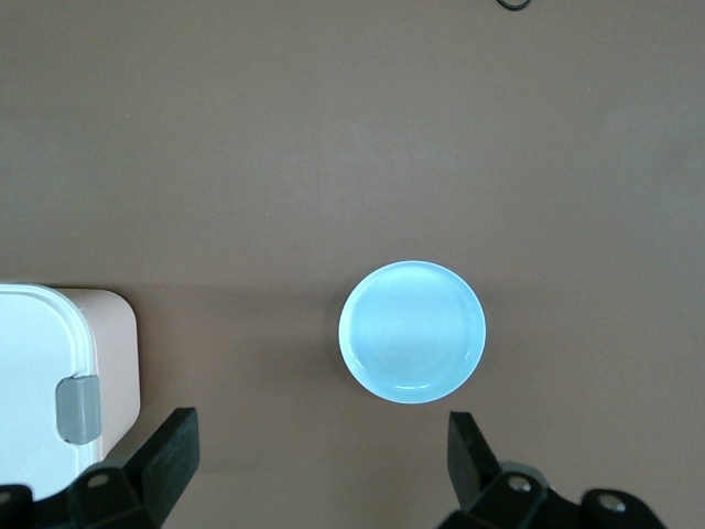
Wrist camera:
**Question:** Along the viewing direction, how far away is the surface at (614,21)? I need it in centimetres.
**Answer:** 51.3 cm

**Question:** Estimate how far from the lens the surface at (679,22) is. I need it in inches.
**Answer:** 20.2 in

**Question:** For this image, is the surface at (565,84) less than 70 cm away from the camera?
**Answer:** yes

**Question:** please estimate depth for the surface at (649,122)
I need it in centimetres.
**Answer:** 52.4 cm

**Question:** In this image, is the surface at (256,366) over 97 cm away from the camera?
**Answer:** no

